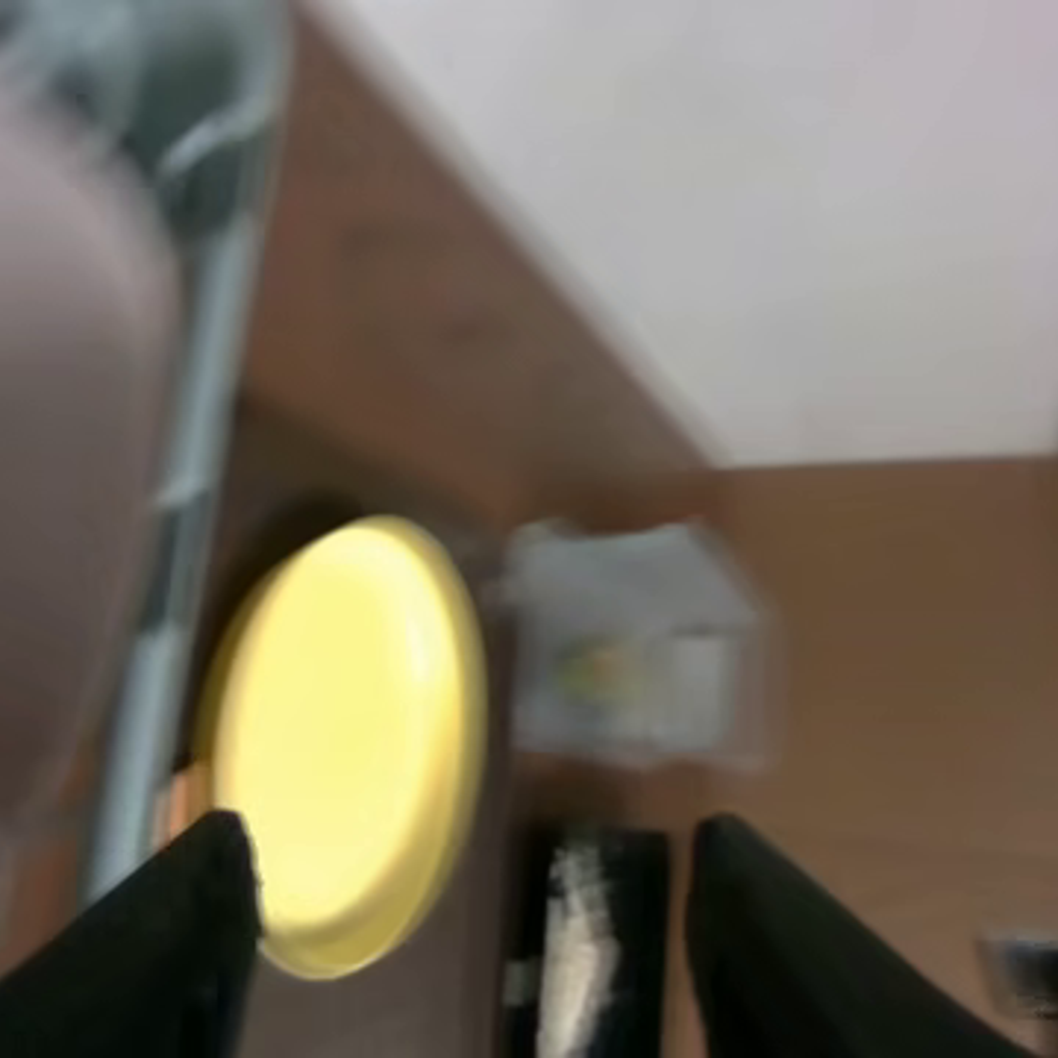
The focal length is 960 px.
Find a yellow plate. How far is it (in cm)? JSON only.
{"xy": [345, 703], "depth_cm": 43.5}
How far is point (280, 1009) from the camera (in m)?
0.39
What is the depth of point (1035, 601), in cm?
99.6
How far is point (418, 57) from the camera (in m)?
0.46
